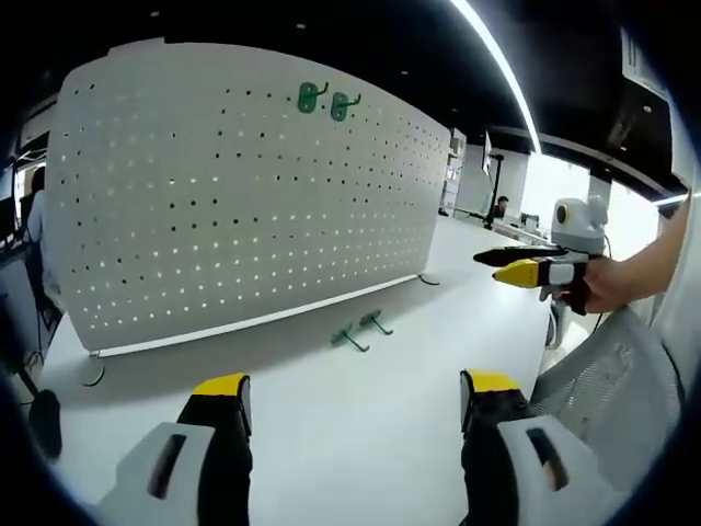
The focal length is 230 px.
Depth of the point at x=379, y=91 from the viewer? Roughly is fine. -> 0.29m.
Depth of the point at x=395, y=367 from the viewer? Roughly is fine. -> 0.28m.
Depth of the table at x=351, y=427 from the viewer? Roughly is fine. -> 0.19m.
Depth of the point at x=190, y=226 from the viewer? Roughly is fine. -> 0.21m.
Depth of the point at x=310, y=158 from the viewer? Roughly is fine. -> 0.28m.
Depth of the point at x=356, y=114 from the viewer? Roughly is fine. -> 0.29m.
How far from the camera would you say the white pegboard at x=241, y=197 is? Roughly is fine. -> 0.24m.
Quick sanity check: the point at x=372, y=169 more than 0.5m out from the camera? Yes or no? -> No.
